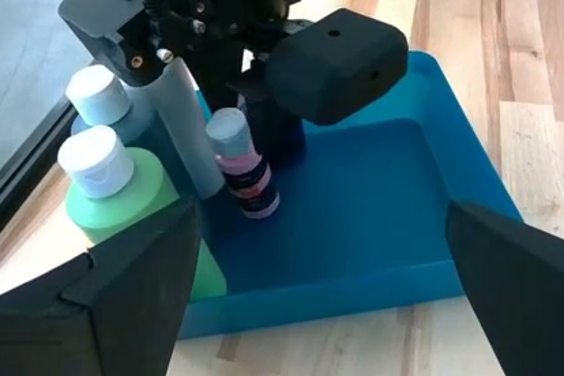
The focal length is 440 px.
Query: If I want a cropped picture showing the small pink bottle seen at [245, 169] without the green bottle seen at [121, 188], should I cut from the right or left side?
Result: left
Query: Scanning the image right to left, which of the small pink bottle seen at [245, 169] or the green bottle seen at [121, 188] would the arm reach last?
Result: the green bottle
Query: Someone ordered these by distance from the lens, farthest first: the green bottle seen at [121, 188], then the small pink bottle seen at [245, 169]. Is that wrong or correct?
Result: wrong
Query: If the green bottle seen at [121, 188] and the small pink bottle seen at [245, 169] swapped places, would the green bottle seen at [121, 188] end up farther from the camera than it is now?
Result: yes
